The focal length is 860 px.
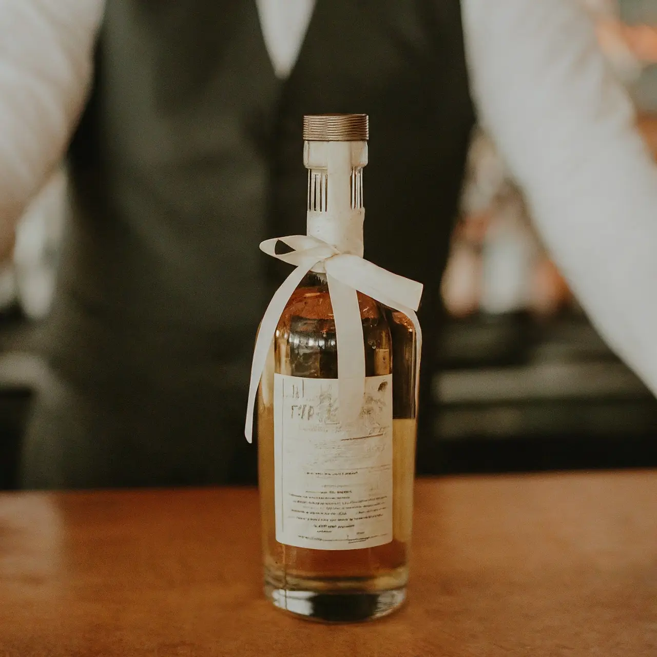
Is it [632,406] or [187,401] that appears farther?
[632,406]

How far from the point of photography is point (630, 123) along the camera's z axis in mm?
804

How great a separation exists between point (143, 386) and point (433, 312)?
0.33 m

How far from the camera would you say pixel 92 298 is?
0.96 meters

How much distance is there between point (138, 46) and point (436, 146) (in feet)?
1.09

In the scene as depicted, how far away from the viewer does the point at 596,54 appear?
2.77ft

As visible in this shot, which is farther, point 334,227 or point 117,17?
point 117,17

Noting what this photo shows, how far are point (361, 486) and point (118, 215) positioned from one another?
544mm

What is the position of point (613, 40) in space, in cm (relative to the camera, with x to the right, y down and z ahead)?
(78, -79, 235)

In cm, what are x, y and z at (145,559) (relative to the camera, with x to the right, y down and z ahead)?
(-13, 17, 62)

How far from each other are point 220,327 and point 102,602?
417mm

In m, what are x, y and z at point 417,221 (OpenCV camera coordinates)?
(0.10, -0.12, 0.94)

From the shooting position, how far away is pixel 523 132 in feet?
2.78

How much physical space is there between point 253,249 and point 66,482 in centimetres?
33

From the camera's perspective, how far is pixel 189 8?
89cm

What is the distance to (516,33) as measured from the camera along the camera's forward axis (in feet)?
2.77

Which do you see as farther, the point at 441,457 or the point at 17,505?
the point at 441,457

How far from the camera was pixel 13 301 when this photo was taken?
2441mm

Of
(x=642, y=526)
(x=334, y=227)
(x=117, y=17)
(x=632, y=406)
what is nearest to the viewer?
(x=334, y=227)

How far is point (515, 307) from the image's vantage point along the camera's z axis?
2.59 metres

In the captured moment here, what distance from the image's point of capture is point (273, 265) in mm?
910

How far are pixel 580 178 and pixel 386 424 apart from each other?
1.27 ft

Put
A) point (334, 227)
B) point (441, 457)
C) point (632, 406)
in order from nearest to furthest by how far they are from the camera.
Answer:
point (334, 227), point (441, 457), point (632, 406)
